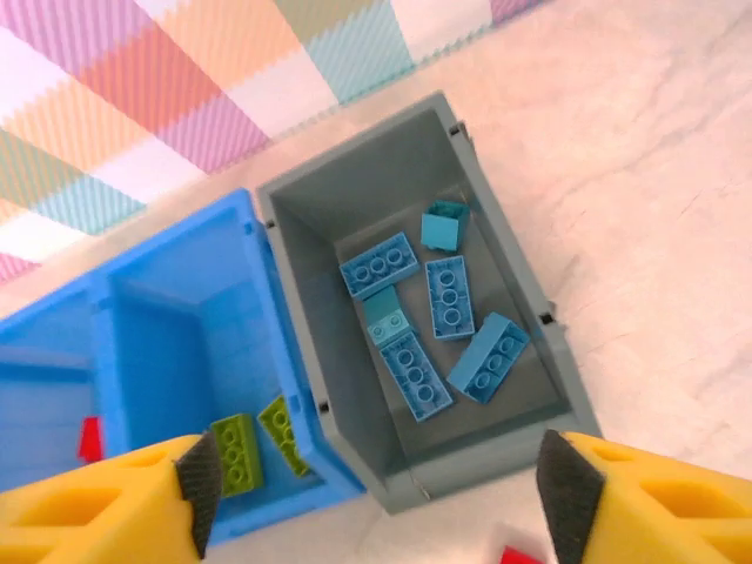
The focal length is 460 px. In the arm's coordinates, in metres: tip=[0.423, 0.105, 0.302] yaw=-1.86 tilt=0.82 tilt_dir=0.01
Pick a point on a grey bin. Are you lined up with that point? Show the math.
Grey bin: pixel (351, 199)
Spot straight below the gripper: (487, 440)
Error right in the image: about -0.092 m
Error up in the image: about 0.191 m
Image right, in the arm's axes = (cos(yaw), sin(yaw)) = (cos(-1.86), sin(-1.86)) = (-0.285, -0.958)
Image up, in the arm's axes = (-sin(yaw), cos(yaw)) = (0.958, -0.285)
Move = error right * image right + error up * image up = -0.092 * (-0.285, -0.958) + 0.191 * (0.958, -0.285) = (0.209, 0.034) m
New position = tip + move = (0.423, 0.105) + (0.209, 0.034) = (0.632, 0.139) m
Length of the move = sqrt(0.209^2 + 0.034^2) = 0.212 m
Lined up (within 0.02 m)? 0.212 >= 0.02, so no
